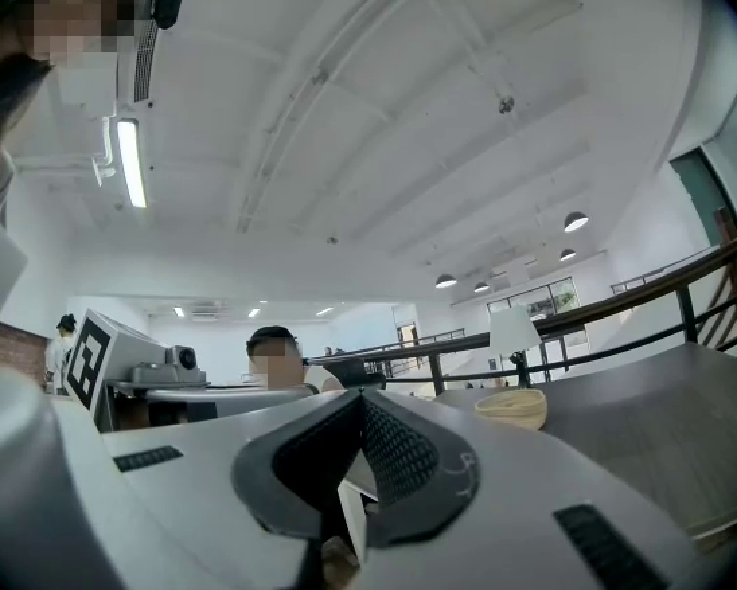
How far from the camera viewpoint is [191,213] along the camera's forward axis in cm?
250.6

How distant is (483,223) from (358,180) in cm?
297.8

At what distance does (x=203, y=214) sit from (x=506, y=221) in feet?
19.320

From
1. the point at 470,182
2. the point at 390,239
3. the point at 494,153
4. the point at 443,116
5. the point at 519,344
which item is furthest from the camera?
the point at 390,239

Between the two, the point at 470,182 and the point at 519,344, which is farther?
the point at 470,182

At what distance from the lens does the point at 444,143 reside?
2287 mm

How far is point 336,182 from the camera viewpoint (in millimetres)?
2741

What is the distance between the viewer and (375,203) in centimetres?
331.9

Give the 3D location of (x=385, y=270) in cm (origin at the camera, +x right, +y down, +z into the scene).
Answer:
(39.4, -56.7, 474.8)

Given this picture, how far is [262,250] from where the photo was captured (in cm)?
336.1

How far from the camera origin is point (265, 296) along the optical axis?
331.5 cm

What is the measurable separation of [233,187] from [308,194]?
110.1 centimetres

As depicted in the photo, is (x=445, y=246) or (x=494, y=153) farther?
(x=445, y=246)

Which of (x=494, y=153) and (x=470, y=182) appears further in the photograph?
(x=470, y=182)

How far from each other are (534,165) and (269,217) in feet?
14.938

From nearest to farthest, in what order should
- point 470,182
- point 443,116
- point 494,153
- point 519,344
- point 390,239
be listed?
point 519,344 < point 443,116 < point 494,153 < point 470,182 < point 390,239

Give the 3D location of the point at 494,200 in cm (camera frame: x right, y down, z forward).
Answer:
(238.7, -178.4, 335.6)

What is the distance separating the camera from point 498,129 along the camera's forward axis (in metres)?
2.034

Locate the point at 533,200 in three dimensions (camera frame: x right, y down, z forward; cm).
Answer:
(333.4, -190.3, 330.2)

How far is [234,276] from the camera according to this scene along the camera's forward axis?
306.8 centimetres

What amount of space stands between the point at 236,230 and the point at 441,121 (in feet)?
11.597

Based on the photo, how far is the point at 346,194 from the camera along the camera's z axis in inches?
118.48

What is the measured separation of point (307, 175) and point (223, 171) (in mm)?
1116
